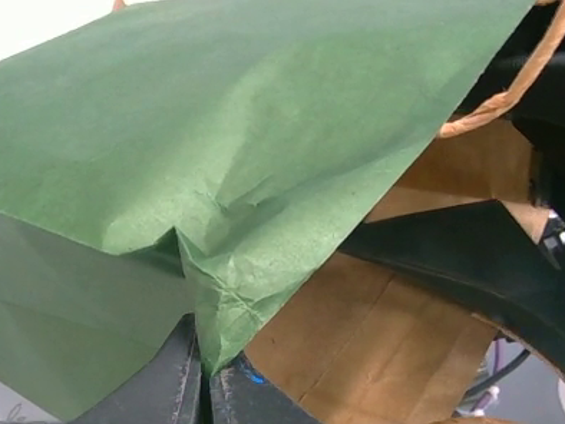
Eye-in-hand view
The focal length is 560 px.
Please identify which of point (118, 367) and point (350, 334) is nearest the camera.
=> point (118, 367)
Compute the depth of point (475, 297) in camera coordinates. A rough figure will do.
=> 228 mm
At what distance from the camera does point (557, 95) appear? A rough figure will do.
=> 172 mm
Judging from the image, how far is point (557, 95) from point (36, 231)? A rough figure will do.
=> 150 mm
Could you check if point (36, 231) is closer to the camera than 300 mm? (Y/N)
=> Y
